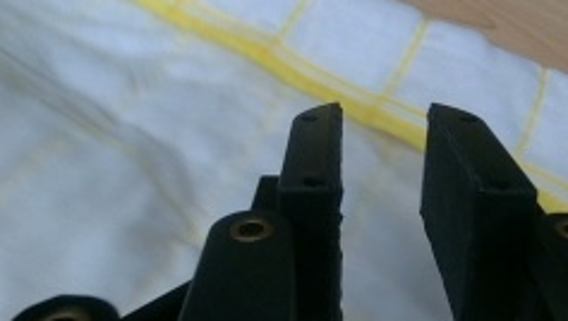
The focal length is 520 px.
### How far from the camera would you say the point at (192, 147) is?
0.187 meters

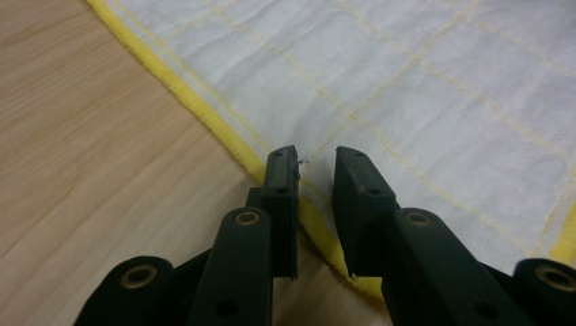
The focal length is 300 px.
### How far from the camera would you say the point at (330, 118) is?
0.127 meters

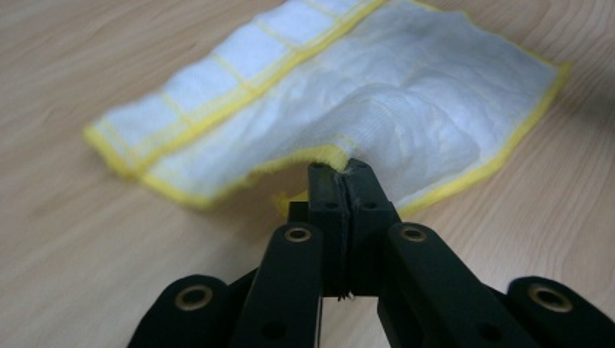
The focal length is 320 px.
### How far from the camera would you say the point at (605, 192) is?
0.192 meters

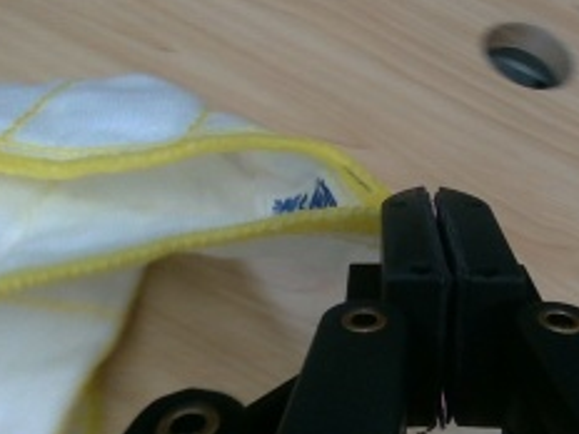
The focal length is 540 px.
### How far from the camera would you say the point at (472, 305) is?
0.074 meters

